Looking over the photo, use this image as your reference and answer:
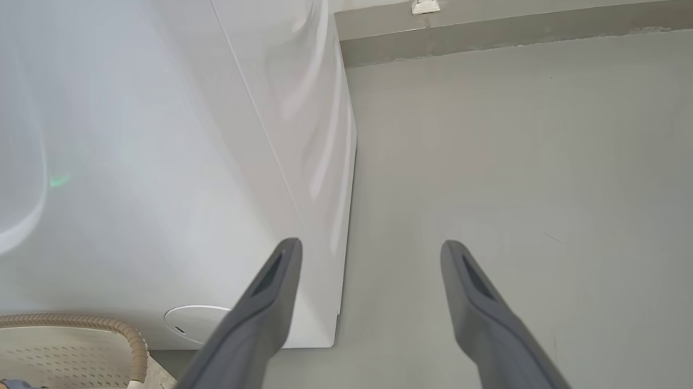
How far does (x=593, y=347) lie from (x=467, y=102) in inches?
19.22

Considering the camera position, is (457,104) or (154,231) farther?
(457,104)

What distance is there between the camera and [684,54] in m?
0.672

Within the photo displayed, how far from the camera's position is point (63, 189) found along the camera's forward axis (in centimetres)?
22.2

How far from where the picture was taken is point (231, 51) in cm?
19.9

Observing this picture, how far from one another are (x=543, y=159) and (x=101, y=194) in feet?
1.835

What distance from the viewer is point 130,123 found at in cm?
18.0

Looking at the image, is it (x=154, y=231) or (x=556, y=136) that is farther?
(x=556, y=136)

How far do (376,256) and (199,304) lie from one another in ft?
0.753

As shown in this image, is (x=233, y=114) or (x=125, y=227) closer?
(x=233, y=114)

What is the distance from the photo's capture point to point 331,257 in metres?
0.394

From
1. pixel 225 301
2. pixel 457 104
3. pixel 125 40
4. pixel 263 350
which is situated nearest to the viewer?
pixel 263 350

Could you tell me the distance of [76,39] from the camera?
151 mm

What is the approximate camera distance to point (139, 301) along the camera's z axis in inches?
12.75

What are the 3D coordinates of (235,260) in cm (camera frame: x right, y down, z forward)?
(-8.1, 4.9, 26.3)

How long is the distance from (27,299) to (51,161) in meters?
0.225

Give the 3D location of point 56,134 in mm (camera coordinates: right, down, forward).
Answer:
(-153, -32, 190)

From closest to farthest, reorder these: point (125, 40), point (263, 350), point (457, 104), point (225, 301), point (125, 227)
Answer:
point (263, 350)
point (125, 40)
point (125, 227)
point (225, 301)
point (457, 104)

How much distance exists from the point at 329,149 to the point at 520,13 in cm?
66.7

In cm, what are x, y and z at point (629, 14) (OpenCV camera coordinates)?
(63.4, -40.4, 74.9)

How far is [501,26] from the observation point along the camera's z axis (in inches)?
31.61

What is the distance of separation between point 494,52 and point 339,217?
632mm

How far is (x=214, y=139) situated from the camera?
185 mm
